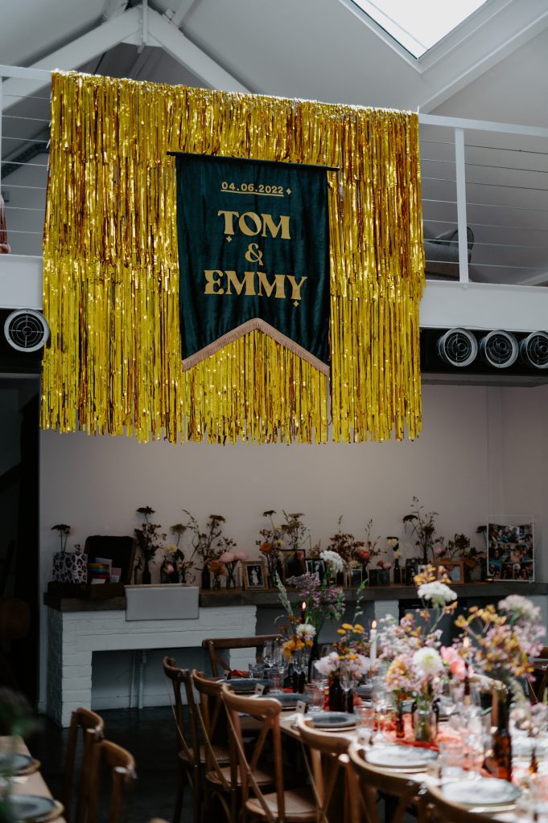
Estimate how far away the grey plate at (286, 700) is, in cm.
451.2
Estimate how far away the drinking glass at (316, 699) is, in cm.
434.4
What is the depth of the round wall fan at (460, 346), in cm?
585.5
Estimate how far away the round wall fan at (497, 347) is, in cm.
582.4
